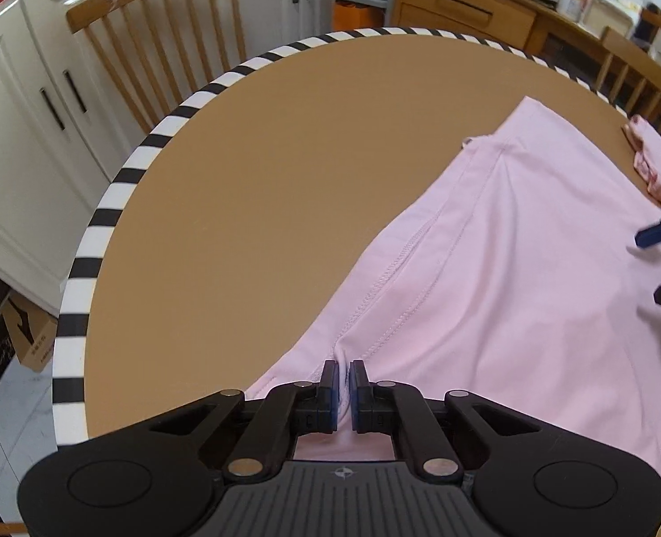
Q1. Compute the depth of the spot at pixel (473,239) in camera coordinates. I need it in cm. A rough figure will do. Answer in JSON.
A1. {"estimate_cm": 19}

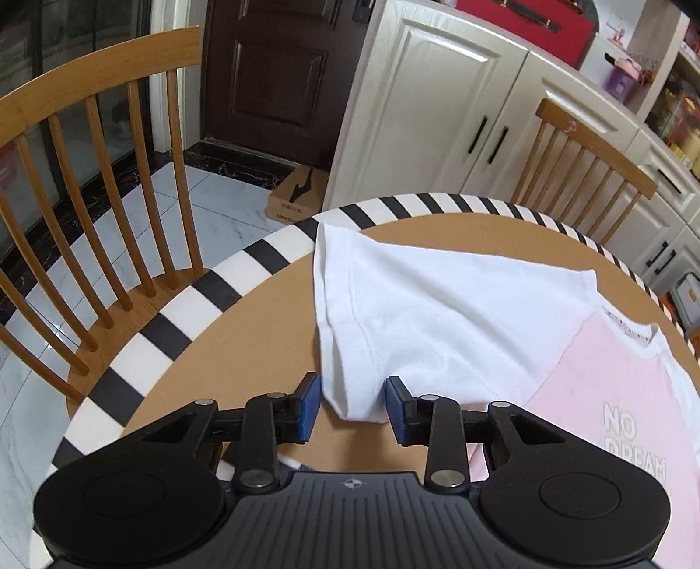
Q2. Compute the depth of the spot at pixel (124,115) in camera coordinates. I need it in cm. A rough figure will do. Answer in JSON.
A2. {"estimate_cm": 124}

